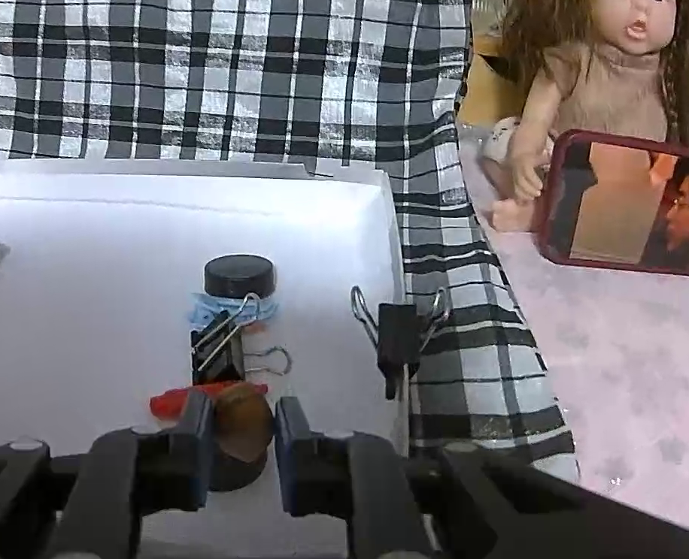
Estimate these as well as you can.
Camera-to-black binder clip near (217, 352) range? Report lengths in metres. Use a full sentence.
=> The image puts the black binder clip near (217, 352) at a depth of 0.219 metres.
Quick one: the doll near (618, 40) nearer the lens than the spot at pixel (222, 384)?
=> No
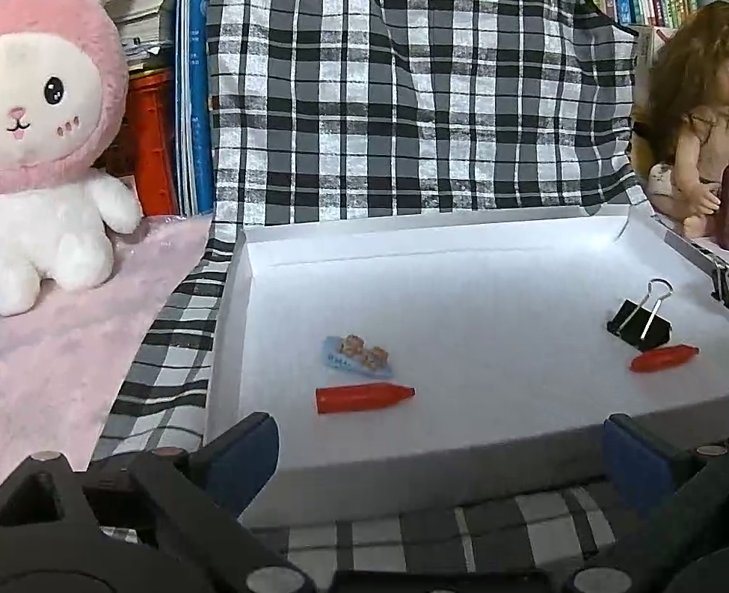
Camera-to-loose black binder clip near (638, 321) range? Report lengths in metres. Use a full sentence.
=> The image puts the loose black binder clip near (638, 321) at a depth of 0.297 metres.
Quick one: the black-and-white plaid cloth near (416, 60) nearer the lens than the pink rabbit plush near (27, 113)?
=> No
